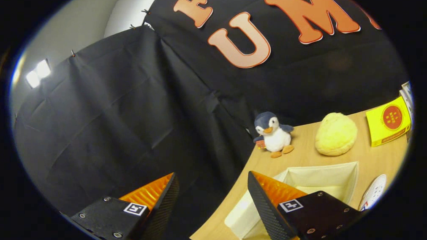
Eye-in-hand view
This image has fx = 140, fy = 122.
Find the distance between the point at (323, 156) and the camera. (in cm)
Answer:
Looks like 39.4 cm.
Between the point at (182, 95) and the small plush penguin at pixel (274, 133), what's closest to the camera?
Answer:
The small plush penguin at pixel (274, 133).
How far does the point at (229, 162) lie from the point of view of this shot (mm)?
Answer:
About 944 mm from the camera.
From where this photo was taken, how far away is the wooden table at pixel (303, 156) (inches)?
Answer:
Estimated at 18.3 in.
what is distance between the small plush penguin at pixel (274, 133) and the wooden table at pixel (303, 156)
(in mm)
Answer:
That's roughly 177 mm.
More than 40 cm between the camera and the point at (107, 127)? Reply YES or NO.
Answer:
YES.
